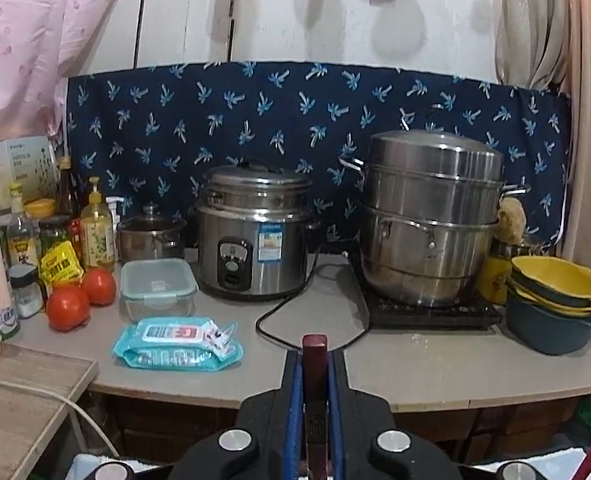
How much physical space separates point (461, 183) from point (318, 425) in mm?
653

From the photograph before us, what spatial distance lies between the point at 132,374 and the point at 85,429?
0.472 feet

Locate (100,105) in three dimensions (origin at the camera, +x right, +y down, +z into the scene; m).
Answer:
(-0.547, -0.377, 0.995)

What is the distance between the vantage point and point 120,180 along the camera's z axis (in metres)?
1.08

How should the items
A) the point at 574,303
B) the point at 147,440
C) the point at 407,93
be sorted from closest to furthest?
the point at 574,303 → the point at 147,440 → the point at 407,93

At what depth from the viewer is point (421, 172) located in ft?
2.24

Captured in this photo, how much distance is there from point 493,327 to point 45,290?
36.45 inches

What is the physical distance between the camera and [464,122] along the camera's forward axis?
1.00 metres

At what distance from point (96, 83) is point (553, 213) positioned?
1309 mm

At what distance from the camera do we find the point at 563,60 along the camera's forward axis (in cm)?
91.0

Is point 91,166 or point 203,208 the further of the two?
point 91,166

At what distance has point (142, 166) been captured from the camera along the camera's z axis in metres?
1.06

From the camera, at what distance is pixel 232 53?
41.55 inches

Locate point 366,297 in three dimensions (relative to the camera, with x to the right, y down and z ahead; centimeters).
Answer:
(14.1, 11.3, 78.6)

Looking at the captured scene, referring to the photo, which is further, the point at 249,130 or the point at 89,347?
the point at 249,130

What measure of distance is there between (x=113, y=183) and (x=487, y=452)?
1189mm

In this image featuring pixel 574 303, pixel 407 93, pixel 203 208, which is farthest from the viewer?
pixel 407 93

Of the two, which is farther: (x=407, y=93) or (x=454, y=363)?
(x=407, y=93)

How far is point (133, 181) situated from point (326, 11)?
2.396 ft

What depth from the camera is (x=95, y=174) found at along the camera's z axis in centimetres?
105.6

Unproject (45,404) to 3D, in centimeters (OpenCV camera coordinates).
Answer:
(-32.4, 20.6, 41.6)

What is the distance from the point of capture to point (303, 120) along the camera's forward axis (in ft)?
3.27

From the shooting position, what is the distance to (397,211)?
721 millimetres
